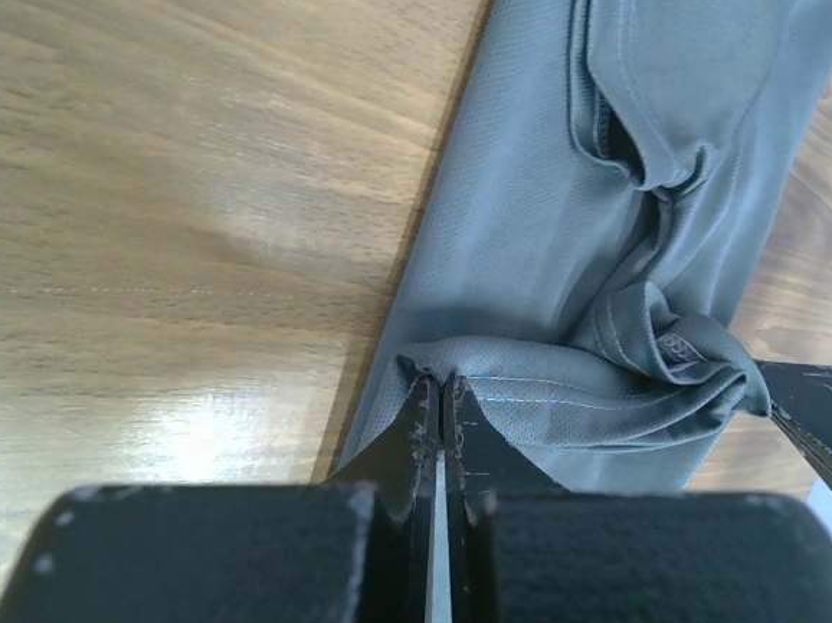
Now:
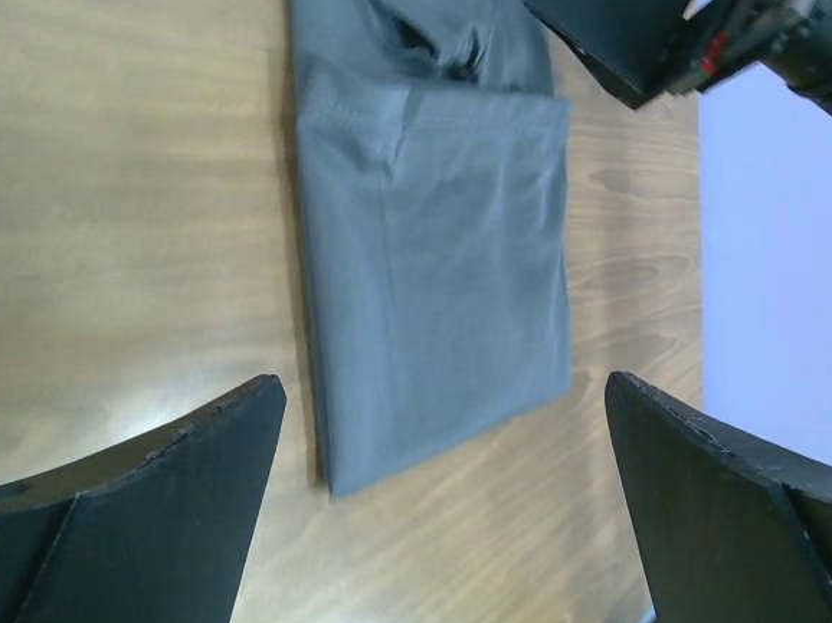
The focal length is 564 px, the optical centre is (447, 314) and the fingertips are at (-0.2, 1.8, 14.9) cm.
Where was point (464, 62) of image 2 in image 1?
[669, 187]
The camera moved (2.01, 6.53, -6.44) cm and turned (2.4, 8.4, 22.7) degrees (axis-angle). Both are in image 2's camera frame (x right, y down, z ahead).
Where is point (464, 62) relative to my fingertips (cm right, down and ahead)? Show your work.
In image 1: (669, 187)
Lens distortion: small
Without the rotation = (669, 187) rotated by (-2.4, -8.4, -22.7) degrees = (521, 159)
Parallax in y = 159 − 62 = 97 px
Pixels from centre = 159 − 314 = -155 px
Depth = (focal length × move down − pixels from centre × move ahead) / parallax = (564 × 6.53 − (-155) × (-6.44)) / 97 = (3682.92 − 998.2) / 97 = 2684.72 / 97 = 27.7 cm
Right of the camera = (x − centre x) × depth / focal length = (464 − 447) × 27.7 / 564 = 0.8 cm
Down from the camera = (y − centre y) × depth / focal length = (62 − 314) × 27.7 / 564 = -12.4 cm
From the fingertips = (right, down, depth) − fingertips = (0.8, -12.4, 27.7) − (-0.2, 1.8, 14.9) = (1.0, -14.2, 12.8) cm
Between the fingers? no
